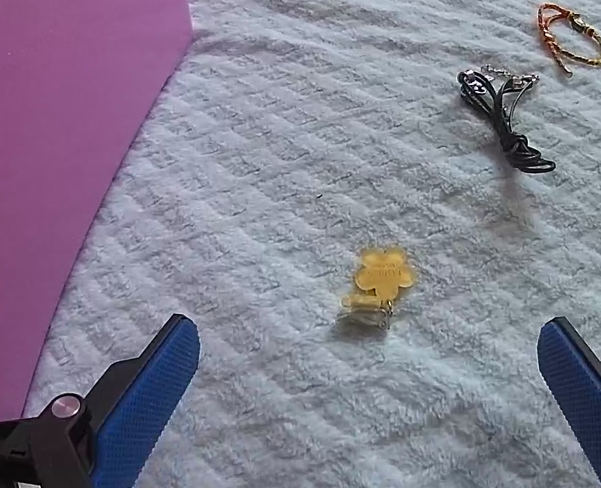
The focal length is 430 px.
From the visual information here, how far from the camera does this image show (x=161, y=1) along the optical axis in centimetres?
18.6

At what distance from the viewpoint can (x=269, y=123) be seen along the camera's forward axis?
0.634 feet

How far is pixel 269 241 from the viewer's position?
0.528ft

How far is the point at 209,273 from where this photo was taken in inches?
6.18

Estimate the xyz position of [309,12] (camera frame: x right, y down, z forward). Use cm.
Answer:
(0.1, -14.5, 23.9)

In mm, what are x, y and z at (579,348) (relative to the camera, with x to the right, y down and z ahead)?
(65, 27, 84)

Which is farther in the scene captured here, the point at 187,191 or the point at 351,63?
the point at 351,63

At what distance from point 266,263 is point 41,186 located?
0.298 ft

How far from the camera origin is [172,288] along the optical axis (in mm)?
157

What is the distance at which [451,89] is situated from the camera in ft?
0.62

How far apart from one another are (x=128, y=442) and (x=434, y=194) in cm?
13.8

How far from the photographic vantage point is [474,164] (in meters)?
0.17

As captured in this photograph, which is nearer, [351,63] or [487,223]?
[487,223]

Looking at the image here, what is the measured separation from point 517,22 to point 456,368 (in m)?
0.22

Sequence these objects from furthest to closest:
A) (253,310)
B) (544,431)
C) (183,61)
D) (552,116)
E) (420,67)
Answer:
(183,61) > (420,67) > (552,116) > (253,310) > (544,431)

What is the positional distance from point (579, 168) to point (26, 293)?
235 millimetres

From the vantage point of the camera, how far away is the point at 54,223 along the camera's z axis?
14.8cm

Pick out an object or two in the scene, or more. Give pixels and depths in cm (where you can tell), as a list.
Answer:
- black cord necklace (503, 114)
- yellow flower charm (380, 283): 14.5 cm
- white fleece blanket (369, 462): 11.7 cm
- orange braided bracelet (568, 34)
